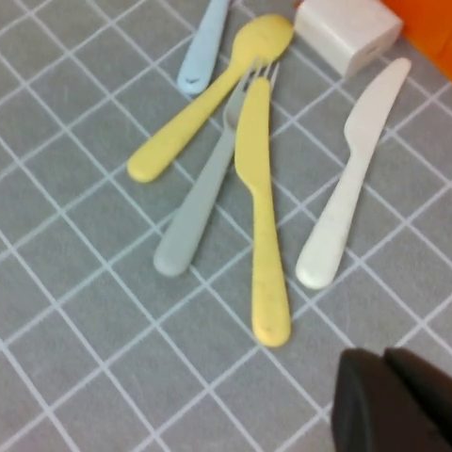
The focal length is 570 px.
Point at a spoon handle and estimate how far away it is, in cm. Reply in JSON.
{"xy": [194, 77], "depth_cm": 38.5}
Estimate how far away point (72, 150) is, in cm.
37.8
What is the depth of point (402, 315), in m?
0.332
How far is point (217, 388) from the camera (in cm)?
32.4
